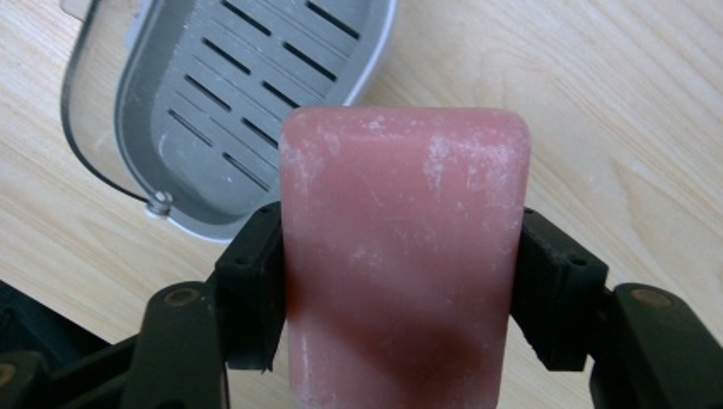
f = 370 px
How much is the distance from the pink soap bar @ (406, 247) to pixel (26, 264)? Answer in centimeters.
25.0 cm.
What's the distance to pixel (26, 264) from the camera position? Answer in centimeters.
21.2 cm.
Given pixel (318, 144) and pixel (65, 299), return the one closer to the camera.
Pixel (318, 144).
